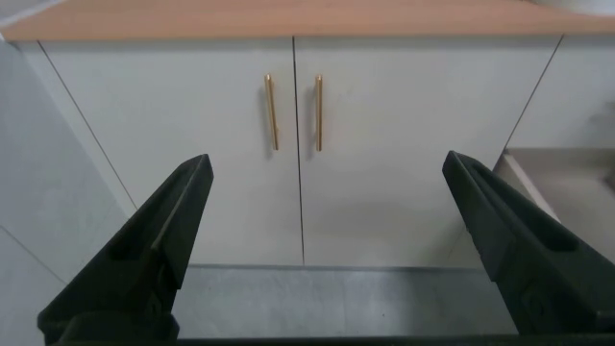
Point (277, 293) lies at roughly 101.6 cm from the camera.
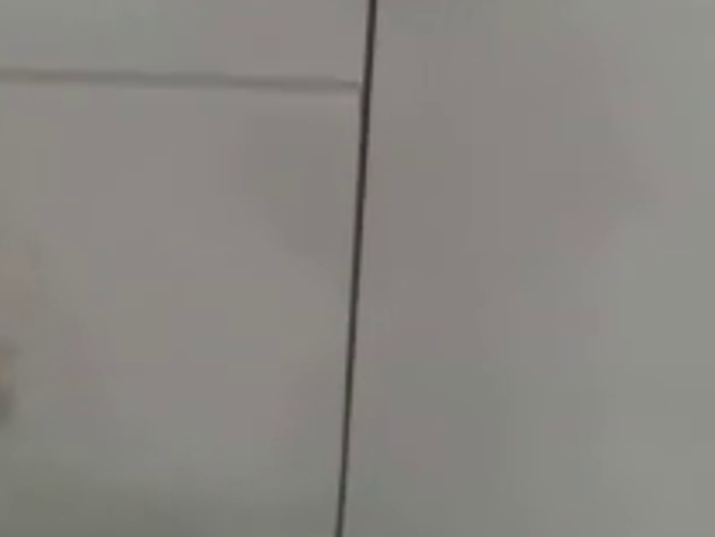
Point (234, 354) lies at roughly 40.7 cm from the camera.
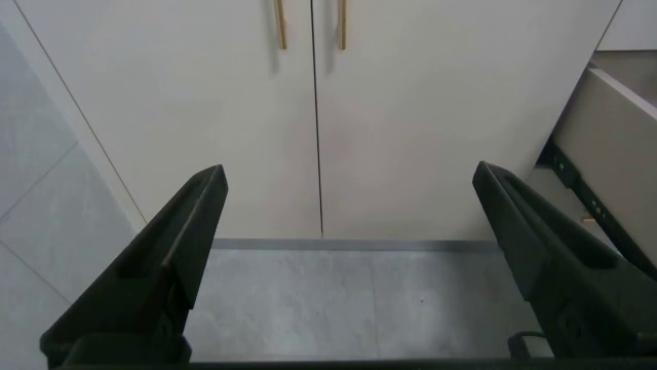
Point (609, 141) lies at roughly 48.2 cm from the camera.
